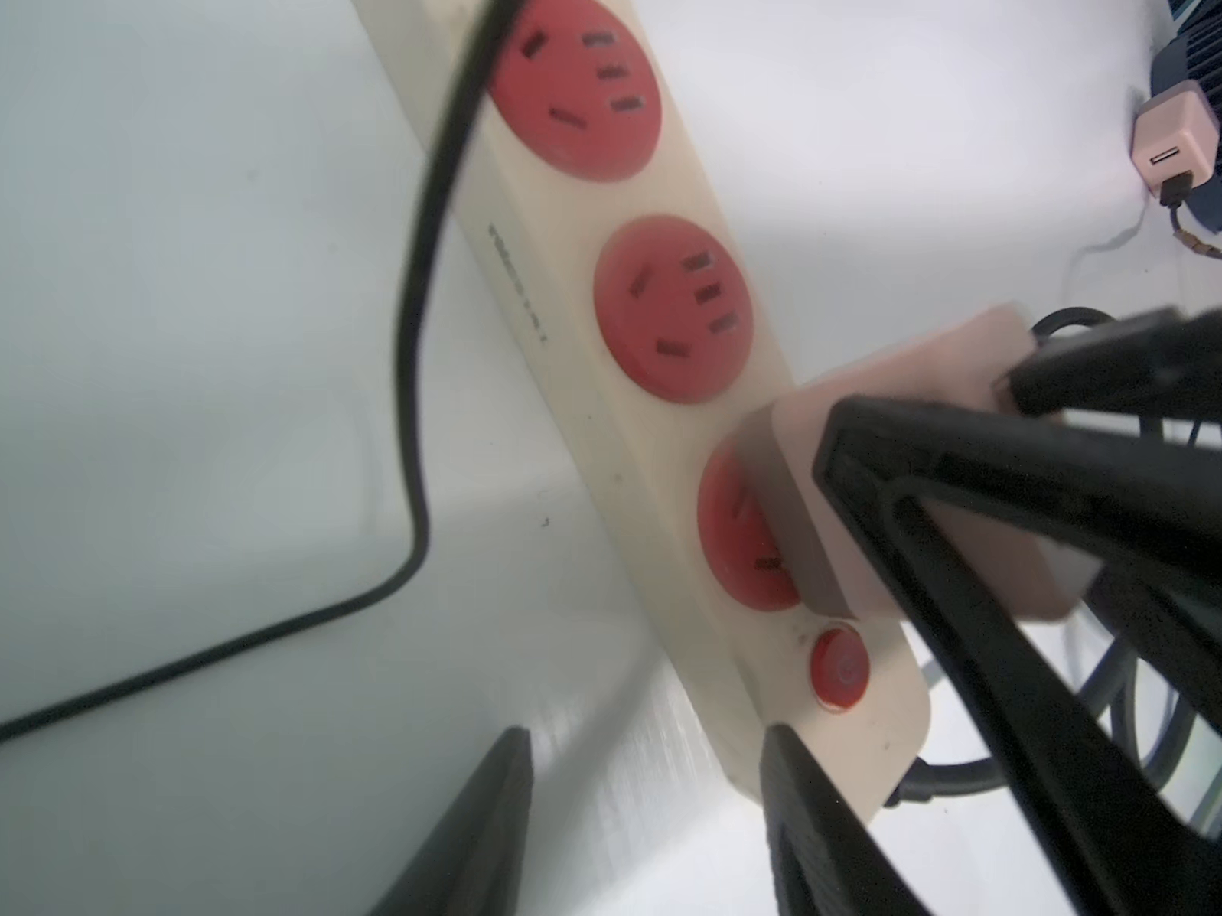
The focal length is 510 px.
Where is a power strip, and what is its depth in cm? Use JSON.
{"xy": [592, 219], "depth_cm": 9.8}
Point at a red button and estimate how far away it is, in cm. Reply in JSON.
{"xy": [837, 659], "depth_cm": 11.0}
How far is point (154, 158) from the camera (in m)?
0.09
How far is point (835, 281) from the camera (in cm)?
17.0
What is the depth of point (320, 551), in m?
0.09
